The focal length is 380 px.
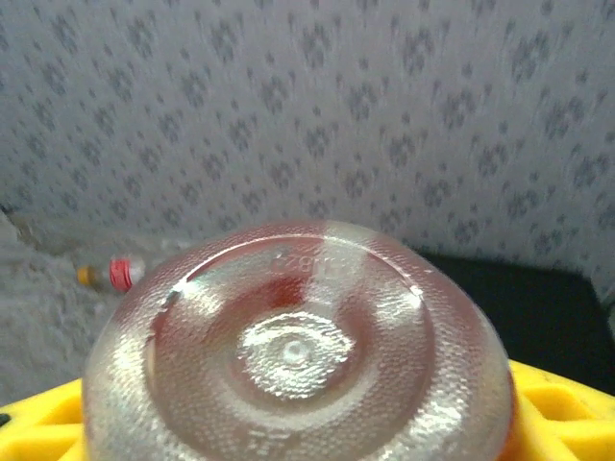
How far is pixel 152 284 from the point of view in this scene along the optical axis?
0.074 meters

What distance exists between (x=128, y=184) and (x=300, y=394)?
28.06 inches

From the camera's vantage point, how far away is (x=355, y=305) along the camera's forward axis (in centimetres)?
7.1

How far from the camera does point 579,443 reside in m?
0.056

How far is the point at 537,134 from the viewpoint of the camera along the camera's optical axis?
0.447 metres

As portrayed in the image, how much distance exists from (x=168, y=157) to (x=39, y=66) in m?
0.219

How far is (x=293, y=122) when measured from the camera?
515 millimetres

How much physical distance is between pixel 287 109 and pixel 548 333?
0.451 m

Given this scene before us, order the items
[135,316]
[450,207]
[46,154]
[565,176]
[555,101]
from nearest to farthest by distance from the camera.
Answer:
1. [135,316]
2. [555,101]
3. [565,176]
4. [450,207]
5. [46,154]

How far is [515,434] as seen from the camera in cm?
6.3

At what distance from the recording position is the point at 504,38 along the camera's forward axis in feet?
1.275

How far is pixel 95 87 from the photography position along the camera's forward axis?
0.555m

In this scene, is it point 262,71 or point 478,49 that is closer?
point 478,49

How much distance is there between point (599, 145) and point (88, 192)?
2.706 feet

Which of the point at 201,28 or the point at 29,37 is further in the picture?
the point at 29,37

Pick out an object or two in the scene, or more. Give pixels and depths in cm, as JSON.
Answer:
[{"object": "held bottle", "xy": [297, 351], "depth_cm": 6.7}, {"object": "plastic bottle", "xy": [112, 274], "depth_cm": 59.6}]

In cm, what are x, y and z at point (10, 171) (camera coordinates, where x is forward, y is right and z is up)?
(74.0, -59.5, 11.9)

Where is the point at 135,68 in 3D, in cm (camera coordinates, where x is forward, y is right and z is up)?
(51.6, -24.1, 22.5)
